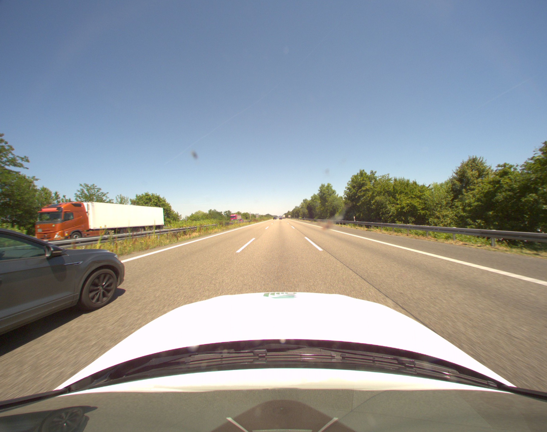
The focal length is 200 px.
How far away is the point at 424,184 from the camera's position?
2602 cm

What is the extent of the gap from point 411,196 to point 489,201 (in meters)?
9.58

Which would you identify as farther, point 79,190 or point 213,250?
point 79,190

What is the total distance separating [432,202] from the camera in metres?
23.3

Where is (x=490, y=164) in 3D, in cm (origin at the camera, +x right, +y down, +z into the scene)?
(2167, -503, 2083)

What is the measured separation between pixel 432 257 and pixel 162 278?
8570 millimetres

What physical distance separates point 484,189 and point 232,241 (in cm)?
1768

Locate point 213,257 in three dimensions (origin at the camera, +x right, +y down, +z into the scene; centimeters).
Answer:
(-245, 162, 782)

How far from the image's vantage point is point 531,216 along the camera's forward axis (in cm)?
1216

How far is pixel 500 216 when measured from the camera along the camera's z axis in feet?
46.3

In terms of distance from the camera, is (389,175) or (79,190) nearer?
(389,175)

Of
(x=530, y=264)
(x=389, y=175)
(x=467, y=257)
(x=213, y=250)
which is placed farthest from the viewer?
(x=389, y=175)

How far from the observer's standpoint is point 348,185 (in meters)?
35.0

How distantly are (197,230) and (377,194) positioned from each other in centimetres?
2092

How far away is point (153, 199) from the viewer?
2111 inches

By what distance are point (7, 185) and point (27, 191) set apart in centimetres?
176

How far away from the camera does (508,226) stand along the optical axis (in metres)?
12.6

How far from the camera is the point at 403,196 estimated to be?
23.9 m

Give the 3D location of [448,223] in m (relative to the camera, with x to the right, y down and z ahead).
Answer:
(15.50, 0.77, 18.58)

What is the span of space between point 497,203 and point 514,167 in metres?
3.12

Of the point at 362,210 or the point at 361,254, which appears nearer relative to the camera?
the point at 361,254

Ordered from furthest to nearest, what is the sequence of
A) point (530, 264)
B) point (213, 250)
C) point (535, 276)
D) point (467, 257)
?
1. point (213, 250)
2. point (467, 257)
3. point (530, 264)
4. point (535, 276)

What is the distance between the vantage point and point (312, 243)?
37.1 ft
